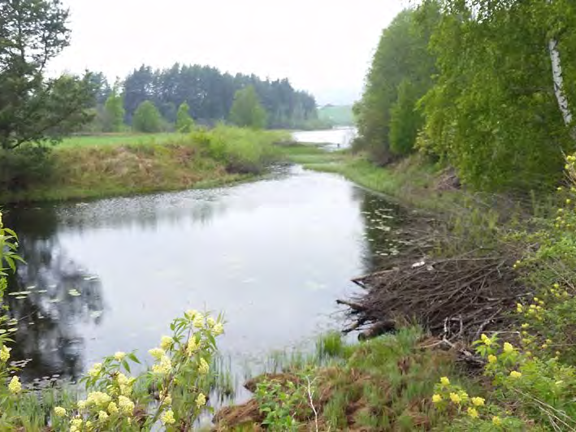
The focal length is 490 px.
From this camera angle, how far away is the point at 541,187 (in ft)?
38.2

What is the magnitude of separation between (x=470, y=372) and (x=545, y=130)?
7.33 m

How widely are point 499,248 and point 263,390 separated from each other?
5.70m

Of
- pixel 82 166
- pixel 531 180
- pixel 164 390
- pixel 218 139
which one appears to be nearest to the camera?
pixel 164 390

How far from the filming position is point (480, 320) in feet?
26.1

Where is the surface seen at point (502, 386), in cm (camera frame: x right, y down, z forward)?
(183, 147, 434)

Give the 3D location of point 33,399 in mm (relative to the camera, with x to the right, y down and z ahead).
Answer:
(-3425, 2480, 6422)

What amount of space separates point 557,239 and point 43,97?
79.3 feet

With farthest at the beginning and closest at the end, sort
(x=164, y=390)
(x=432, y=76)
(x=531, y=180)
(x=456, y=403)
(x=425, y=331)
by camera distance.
(x=432, y=76) > (x=531, y=180) > (x=425, y=331) > (x=456, y=403) > (x=164, y=390)

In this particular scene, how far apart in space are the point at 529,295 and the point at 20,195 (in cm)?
2520

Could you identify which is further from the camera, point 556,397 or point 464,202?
point 464,202

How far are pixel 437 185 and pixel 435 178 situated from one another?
4.21ft

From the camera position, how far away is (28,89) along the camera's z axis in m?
23.7

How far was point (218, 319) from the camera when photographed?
324 cm

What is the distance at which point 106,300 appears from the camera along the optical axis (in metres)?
11.3

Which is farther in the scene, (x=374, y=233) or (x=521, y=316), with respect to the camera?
(x=374, y=233)

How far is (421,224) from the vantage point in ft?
50.1

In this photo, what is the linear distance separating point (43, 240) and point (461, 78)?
48.0 feet

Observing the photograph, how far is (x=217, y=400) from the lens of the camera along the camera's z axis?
7058 mm

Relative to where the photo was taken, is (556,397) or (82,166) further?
(82,166)

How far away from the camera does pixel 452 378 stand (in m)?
6.51

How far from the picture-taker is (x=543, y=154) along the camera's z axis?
11.8m

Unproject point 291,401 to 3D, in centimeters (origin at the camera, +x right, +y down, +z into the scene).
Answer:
(3, 187, 497)
